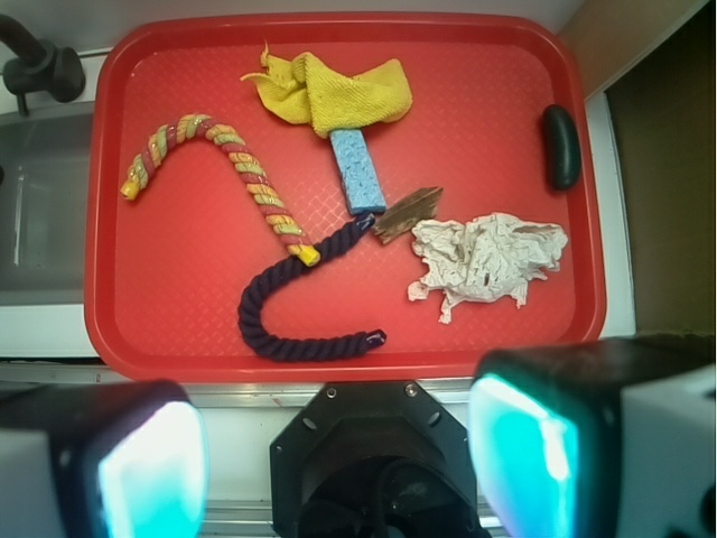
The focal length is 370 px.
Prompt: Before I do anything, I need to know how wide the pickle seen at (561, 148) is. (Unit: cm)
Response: Roughly 2.6 cm

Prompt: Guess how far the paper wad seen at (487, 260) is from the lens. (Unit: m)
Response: Roughly 0.261 m

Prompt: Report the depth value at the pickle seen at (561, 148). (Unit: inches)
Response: Roughly 11.2 in

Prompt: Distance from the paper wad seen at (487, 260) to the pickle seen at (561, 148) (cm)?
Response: Roughly 11.7 cm

